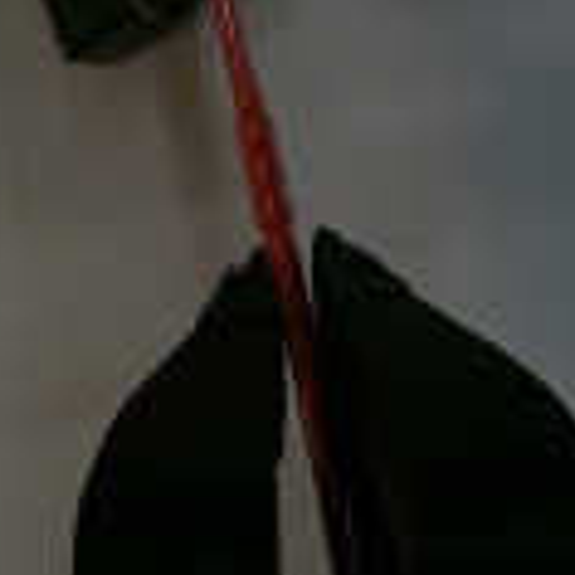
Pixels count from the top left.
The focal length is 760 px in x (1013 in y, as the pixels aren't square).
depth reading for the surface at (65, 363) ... 23 centimetres
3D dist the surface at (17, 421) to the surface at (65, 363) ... 2 centimetres
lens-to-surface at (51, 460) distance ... 23 centimetres
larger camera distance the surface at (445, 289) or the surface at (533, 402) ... the surface at (445, 289)
